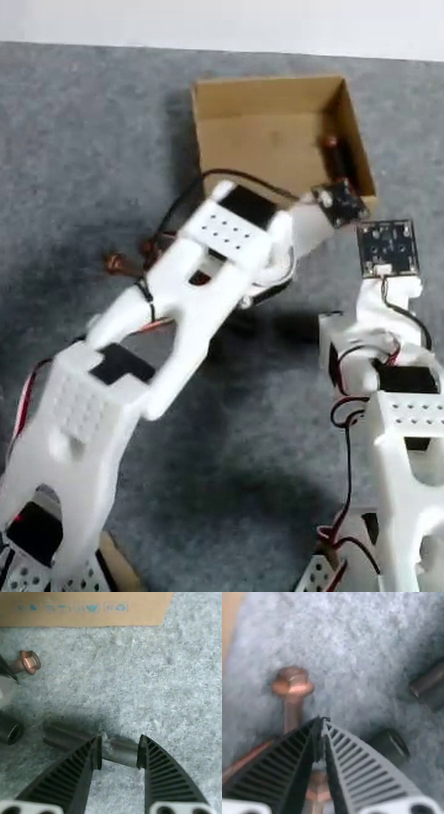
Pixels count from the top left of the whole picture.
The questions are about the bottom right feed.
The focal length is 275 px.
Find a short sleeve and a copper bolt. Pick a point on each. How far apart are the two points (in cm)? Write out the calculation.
Short sleeve: at (391, 745), depth ≈ 12.7 cm
Copper bolt: at (293, 685), depth ≈ 12.3 cm
Gap across the image ≈ 5.3 cm
Depth gap = 12.7 − 12.3 = 0.4 cm
Distance = √(gap across the image² + depth gap²) = √(5.3² + 0.4²) = 5.3 cm
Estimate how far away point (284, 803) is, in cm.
8.3
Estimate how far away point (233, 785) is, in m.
0.088
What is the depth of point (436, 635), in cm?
12.2
